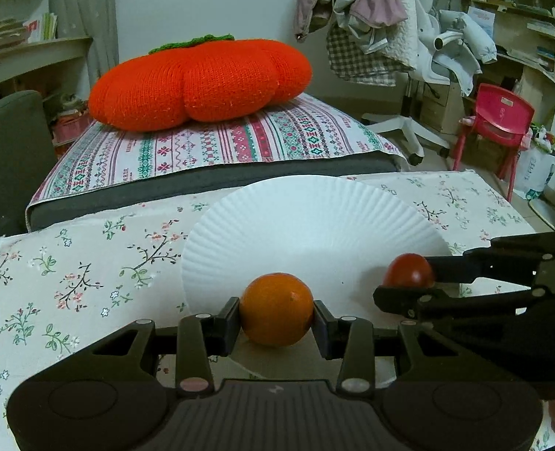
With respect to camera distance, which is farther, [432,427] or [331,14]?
[331,14]

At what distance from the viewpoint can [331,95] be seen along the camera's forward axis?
173.8 centimetres

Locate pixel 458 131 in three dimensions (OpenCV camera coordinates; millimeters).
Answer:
(1315, -709, 1593)

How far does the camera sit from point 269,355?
0.14 metres

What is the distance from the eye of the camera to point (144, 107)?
28.2cm

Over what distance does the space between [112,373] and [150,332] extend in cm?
2.8

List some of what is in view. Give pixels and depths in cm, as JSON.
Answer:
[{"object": "pumpkin-shaped orange cushion", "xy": [198, 89], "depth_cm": 28.1}, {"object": "striped mattress", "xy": [224, 145], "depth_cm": 32.6}, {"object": "white swivel chair", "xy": [423, 64], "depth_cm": 82.3}]

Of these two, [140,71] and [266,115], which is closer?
[140,71]

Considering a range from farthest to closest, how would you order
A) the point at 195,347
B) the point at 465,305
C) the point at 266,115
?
the point at 266,115
the point at 465,305
the point at 195,347

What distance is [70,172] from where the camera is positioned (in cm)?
27.6

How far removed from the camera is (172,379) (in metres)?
0.15

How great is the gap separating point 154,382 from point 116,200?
11.42 inches

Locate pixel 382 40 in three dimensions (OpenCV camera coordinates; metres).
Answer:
(0.370, -0.666, 0.760)

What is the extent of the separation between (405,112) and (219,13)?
4.048ft

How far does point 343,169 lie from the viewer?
36.8 centimetres

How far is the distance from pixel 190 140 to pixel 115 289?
8.06 inches

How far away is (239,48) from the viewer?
308 mm

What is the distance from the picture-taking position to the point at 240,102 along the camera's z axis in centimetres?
30.7
